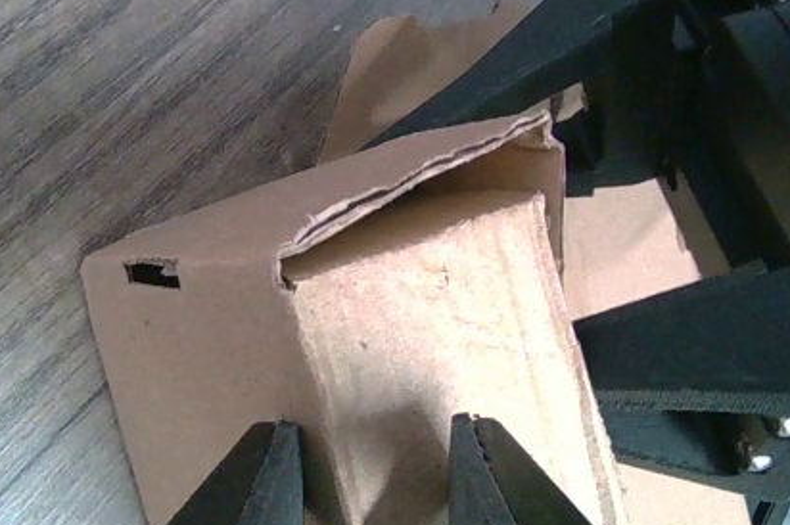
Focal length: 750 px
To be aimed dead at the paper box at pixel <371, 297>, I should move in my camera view up.
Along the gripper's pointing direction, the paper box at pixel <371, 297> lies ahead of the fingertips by 0.007 m.
